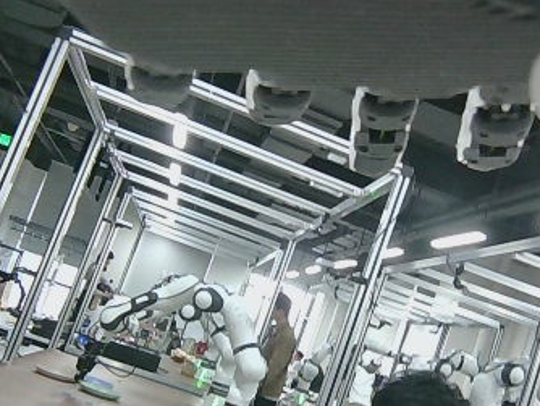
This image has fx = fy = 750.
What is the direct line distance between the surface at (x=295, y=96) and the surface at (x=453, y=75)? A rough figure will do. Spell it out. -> three inches
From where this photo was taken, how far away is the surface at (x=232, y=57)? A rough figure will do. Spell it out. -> four inches
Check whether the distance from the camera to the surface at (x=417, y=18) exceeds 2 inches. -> yes
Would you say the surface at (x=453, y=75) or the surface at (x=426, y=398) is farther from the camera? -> the surface at (x=426, y=398)
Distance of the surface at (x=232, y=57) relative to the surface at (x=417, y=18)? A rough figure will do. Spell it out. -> one inch
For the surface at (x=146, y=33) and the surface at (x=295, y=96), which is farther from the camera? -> the surface at (x=295, y=96)
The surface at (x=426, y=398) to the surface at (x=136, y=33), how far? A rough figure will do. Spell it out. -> sixty-nine inches
